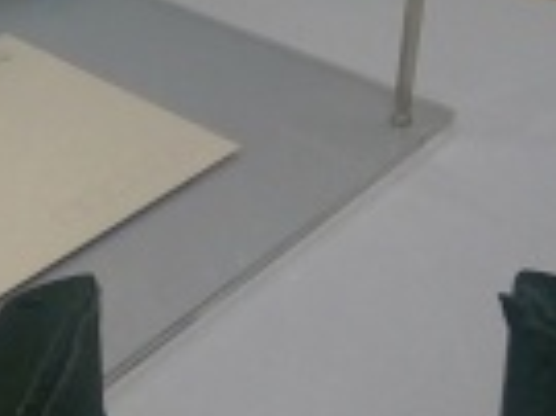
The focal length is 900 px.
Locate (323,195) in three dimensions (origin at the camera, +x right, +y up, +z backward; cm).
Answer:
(1.5, 0.4, -30.7)

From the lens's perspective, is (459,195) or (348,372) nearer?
(348,372)

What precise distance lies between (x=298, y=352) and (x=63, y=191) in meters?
0.107

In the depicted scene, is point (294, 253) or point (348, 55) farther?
point (348, 55)

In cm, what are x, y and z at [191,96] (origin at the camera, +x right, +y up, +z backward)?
(-3.4, 4.3, -35.7)

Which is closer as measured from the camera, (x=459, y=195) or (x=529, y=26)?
(x=459, y=195)

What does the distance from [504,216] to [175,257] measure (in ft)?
0.362

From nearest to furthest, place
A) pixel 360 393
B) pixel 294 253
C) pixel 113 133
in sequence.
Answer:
1. pixel 360 393
2. pixel 294 253
3. pixel 113 133

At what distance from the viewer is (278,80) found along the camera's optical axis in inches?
14.53

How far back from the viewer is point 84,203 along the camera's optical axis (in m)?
0.299

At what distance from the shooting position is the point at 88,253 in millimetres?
279

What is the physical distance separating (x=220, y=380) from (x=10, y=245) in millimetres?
89

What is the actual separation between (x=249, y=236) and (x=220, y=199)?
0.022m

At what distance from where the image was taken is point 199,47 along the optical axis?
0.391m

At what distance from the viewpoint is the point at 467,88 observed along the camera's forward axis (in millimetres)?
369

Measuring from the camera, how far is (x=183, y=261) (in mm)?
277

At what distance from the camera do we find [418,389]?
0.785 feet

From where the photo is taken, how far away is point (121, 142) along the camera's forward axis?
1.078 ft

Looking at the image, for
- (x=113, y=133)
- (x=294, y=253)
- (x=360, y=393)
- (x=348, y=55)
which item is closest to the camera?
(x=360, y=393)

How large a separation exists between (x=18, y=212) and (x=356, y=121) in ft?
0.430

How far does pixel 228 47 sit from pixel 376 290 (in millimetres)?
162

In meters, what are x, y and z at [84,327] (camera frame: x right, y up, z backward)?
(-0.019, -0.012, -0.088)

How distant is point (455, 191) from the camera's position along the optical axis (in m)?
0.312
